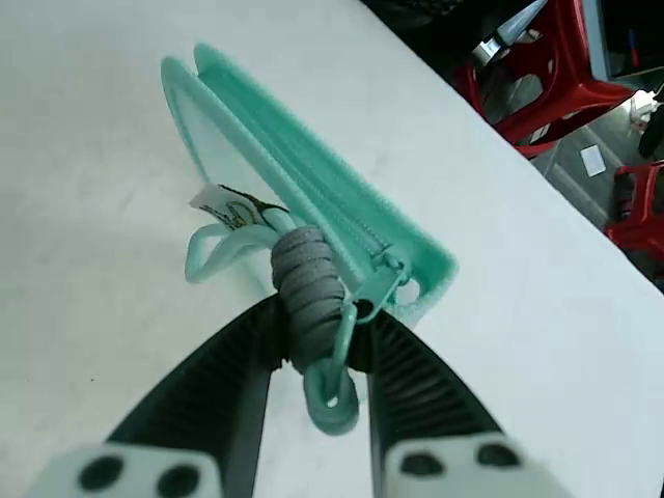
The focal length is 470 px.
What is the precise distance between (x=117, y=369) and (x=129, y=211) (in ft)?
0.351

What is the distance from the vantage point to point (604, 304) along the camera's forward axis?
0.509 meters

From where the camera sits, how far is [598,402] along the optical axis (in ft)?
1.584

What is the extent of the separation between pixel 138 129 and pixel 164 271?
105mm

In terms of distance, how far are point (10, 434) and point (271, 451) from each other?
16.2 cm

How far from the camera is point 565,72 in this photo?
109.0cm

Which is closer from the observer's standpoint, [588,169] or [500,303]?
[500,303]

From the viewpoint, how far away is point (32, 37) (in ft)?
1.045

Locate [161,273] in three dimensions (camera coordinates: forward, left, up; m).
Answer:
(0.328, 0.126, -0.017)

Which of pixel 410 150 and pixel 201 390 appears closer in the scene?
pixel 201 390

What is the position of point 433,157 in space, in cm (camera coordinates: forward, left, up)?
(44.5, -8.7, 8.8)

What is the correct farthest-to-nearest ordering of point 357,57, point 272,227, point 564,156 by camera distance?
point 564,156 → point 357,57 → point 272,227

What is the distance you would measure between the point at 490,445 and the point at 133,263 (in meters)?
0.296

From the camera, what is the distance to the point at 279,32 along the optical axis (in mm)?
400

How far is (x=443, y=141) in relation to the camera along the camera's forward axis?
1.487 ft

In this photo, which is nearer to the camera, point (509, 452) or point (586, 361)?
point (509, 452)

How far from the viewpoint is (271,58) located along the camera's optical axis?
0.393 metres

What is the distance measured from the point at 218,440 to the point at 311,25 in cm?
40.3

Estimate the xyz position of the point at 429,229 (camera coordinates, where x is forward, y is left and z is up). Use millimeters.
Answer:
(430, -80, 18)

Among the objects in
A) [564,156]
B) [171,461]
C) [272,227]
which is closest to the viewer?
[171,461]

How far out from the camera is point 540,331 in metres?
0.466

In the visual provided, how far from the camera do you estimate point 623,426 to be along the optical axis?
1.615ft

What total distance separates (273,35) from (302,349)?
0.344m
